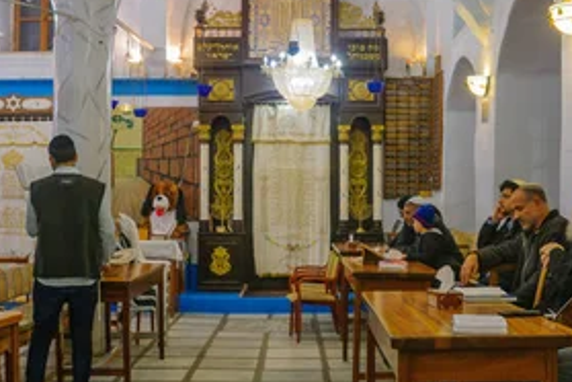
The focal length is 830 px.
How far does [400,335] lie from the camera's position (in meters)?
2.62

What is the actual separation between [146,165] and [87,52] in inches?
251

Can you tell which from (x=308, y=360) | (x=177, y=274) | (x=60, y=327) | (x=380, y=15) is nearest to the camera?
(x=60, y=327)

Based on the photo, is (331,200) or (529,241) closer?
(529,241)

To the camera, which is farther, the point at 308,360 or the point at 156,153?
the point at 156,153

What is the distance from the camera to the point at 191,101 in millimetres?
14072

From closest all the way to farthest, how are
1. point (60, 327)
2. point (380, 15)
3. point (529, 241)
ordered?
point (529, 241) → point (60, 327) → point (380, 15)

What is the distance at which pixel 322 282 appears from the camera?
9.14m

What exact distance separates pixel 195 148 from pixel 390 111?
315 cm

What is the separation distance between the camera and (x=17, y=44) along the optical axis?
14863 millimetres

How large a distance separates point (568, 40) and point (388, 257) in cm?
206

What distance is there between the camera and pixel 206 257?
12730 mm

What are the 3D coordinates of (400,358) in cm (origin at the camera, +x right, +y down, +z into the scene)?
(37, 53, 262)

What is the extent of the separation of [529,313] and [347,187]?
9890 millimetres

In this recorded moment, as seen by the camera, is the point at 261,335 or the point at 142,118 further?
the point at 142,118

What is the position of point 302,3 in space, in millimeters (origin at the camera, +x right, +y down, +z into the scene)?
(264, -3026, 13866)

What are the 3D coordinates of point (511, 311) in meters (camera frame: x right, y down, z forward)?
(0.89, 0.48, 3.27)

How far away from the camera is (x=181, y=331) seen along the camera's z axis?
30.4 feet

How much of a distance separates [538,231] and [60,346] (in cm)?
322

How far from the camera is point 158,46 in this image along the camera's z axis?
1452 cm

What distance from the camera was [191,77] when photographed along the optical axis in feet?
46.2

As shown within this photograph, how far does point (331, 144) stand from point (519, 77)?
4.79 m

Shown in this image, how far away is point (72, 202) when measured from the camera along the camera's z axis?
5206mm
